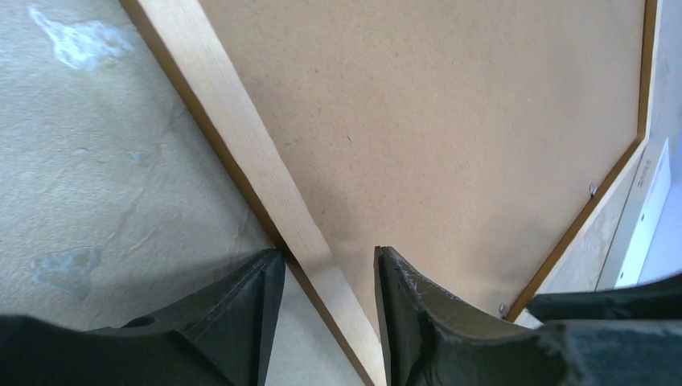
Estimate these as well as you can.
Straight-line distance, pixel (40, 117) to pixel (406, 104)?
A. 200 mm
B. 96 mm
C. 139 mm
D. 289 mm
C. 139 mm
Now find how far pixel (533, 48) is from the pale wooden moulding located at (241, 137).
A. 144 mm
B. 220 mm
B. 220 mm
Could you estimate how far pixel (57, 149) is from the camera?
A. 62 mm
B. 160 mm
C. 100 mm
C. 100 mm
From where this photo was taken, how far away is pixel (406, 104)?
A. 287 mm
B. 170 mm
B. 170 mm
Give the 3D distance separating pixel (57, 149) and pixel (125, 62).
A. 4 mm
B. 16 mm
C. 32 mm
D. 8 mm
C. 32 mm
How far does pixel (40, 117) lie from the point of view of this shot?
A. 96 mm
B. 205 mm
A. 96 mm
Distance of pixel (454, 47) from camera < 90 mm?
A. Yes
B. No
B. No
the camera and the pale wooden moulding located at (241, 137) less than 300 mm apart?
A. No
B. Yes
B. Yes
